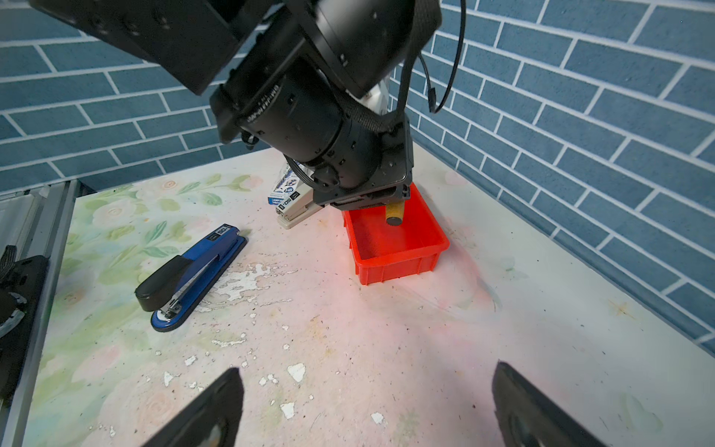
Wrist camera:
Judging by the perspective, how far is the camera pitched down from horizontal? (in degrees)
44
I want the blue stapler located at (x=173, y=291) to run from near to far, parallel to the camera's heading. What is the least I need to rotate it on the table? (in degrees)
25
